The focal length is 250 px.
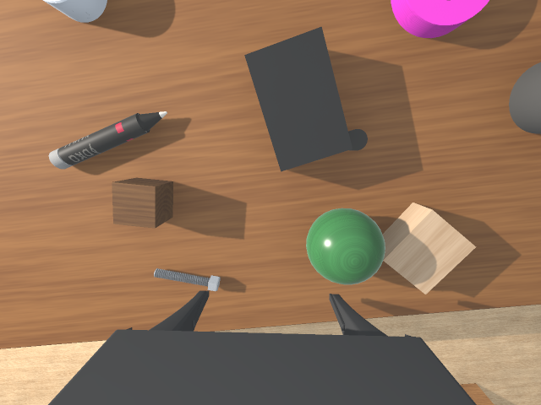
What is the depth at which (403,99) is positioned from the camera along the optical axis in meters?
0.193

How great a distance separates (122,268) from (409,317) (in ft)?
3.783

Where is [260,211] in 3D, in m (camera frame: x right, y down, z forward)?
(-0.008, 0.008, 0.215)

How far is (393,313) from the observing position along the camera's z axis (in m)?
0.230

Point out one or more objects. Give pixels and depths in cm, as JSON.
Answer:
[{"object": "cap", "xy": [357, 139], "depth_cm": 18.7}, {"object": "marker", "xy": [104, 139], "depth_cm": 19.2}, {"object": "bolt", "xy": [189, 278], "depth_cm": 22.1}, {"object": "cube", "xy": [142, 202], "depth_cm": 18.3}, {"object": "ball", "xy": [346, 246], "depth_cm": 16.1}, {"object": "block", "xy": [299, 99], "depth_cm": 16.6}]

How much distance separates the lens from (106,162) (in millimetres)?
211

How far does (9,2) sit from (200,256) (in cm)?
24.4

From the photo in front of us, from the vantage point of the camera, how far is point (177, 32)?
0.189 metres

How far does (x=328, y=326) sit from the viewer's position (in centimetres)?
105.5

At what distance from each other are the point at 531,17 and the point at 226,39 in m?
0.221

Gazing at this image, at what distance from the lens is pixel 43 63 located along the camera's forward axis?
19.7 cm

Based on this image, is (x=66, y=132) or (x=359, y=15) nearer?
(x=359, y=15)

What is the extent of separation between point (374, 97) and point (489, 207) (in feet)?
0.440

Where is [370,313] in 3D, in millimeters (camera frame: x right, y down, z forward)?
(93, 103, 231)

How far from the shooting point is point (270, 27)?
0.186 metres

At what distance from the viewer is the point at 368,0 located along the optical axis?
0.591 feet

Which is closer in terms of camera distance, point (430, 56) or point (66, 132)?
point (430, 56)
